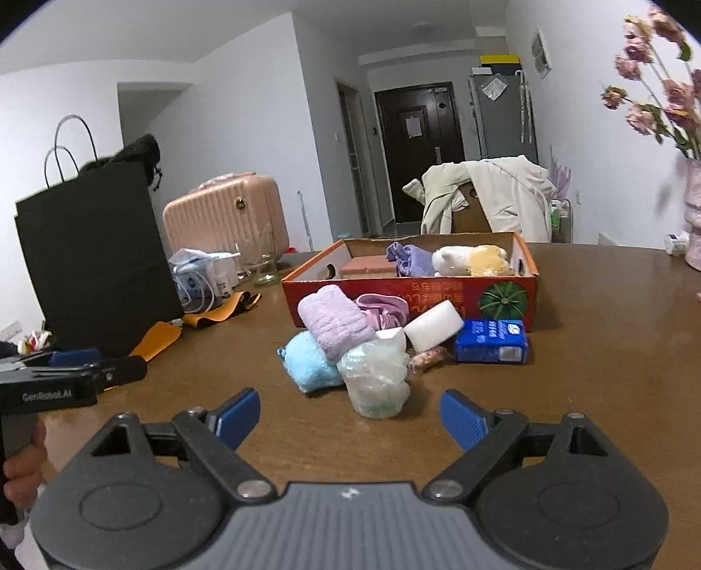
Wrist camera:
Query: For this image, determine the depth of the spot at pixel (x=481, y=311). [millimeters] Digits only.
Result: 360
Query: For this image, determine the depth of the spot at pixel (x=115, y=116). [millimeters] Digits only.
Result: 1911
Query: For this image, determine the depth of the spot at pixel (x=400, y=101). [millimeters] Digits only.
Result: 4033
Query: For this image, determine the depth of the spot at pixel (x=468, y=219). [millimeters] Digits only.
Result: 1173
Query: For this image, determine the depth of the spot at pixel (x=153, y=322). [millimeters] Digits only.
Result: 519
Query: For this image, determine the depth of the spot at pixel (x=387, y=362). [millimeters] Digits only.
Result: 270
